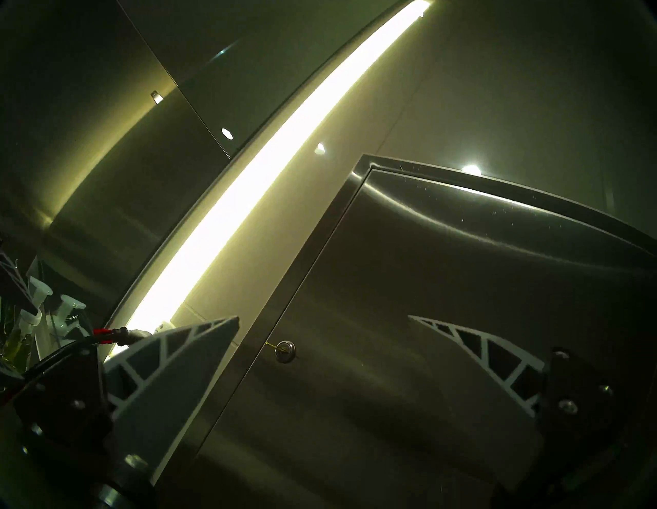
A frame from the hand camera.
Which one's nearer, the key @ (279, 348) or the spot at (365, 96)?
The key @ (279, 348).

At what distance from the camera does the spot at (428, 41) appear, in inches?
20 inches.

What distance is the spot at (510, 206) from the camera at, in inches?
10 inches.

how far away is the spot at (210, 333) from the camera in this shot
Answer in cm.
9 centimetres.

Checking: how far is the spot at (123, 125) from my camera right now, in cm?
78 centimetres.

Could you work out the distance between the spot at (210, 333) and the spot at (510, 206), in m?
0.30 metres.

